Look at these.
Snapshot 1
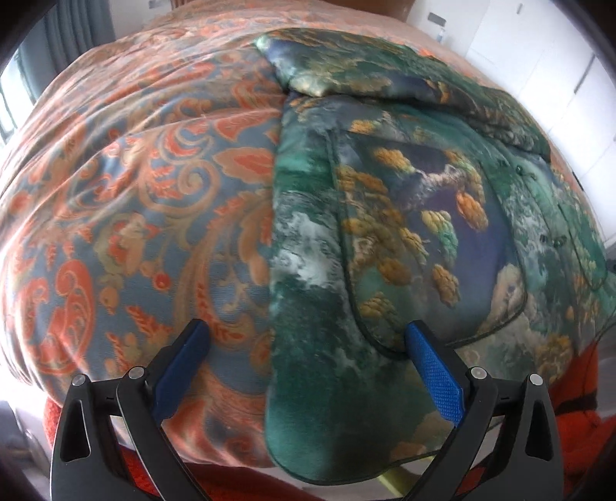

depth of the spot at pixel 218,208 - 13.4 centimeters
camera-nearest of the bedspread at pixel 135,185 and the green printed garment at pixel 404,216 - the green printed garment
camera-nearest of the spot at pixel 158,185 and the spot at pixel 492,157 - the spot at pixel 158,185
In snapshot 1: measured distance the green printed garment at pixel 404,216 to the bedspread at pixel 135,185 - 18.1 centimeters
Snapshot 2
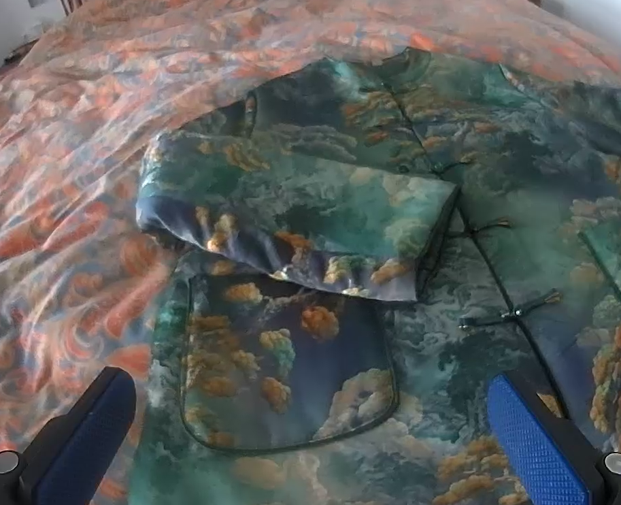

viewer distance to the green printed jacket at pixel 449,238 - 33.4 centimeters
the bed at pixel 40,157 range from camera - 57.4 centimeters
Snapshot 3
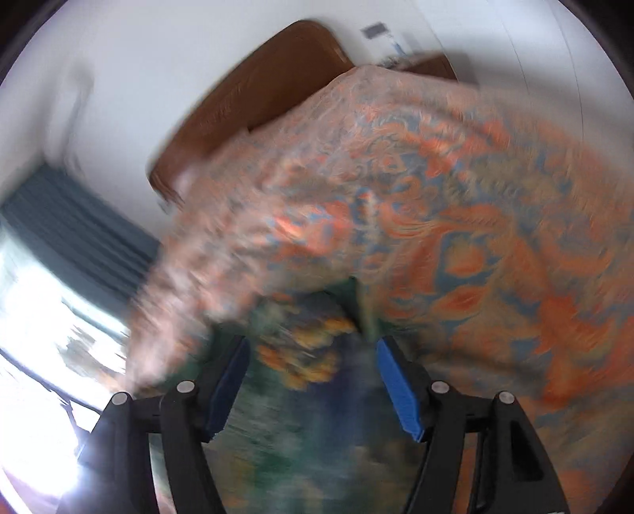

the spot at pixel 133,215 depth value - 203.5 centimeters
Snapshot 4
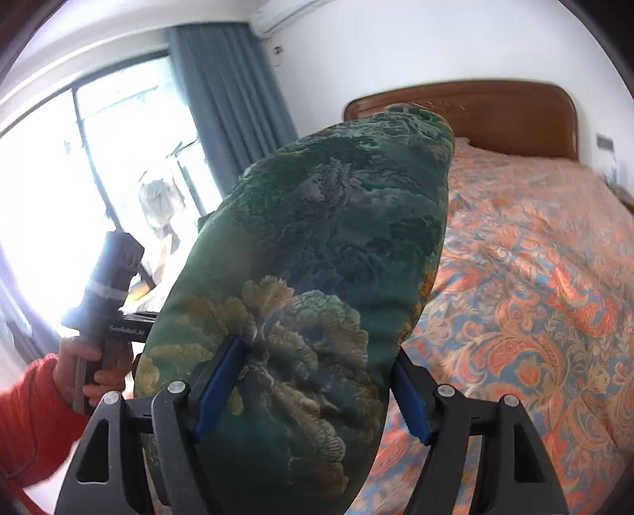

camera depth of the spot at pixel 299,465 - 7.5 centimeters
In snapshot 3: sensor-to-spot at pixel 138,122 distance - 134.7 centimeters
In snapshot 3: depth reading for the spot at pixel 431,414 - 6.2 centimeters
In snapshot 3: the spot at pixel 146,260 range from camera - 212.3 centimeters
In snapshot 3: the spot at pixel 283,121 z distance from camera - 120.0 centimeters
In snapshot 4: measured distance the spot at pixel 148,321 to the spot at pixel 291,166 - 14.3 centimeters
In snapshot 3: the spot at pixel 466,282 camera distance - 20.6 centimeters
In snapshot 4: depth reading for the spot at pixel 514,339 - 25.2 centimeters
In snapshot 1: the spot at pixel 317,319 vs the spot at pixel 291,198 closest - the spot at pixel 317,319
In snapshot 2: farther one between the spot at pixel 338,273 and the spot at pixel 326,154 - the spot at pixel 326,154
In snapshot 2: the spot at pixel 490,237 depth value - 33.3 centimeters
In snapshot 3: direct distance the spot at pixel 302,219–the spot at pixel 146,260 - 241.0 centimeters
